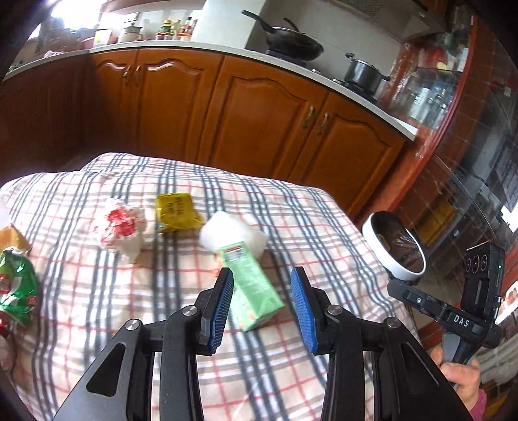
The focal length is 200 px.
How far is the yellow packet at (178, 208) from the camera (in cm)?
26.2
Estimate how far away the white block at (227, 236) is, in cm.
26.4
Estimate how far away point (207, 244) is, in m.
0.264
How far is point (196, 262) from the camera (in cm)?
25.2
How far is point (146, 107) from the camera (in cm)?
80.5
